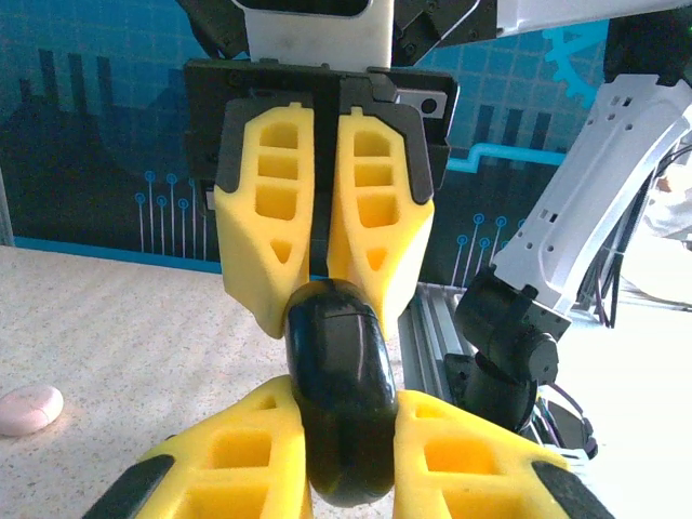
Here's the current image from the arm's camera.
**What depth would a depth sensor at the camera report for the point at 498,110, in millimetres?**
610

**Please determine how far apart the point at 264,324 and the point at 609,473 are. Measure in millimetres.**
419

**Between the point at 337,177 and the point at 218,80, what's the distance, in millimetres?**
58

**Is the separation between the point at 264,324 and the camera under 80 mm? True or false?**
false

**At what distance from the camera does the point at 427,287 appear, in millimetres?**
705

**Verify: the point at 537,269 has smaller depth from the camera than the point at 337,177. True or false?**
false

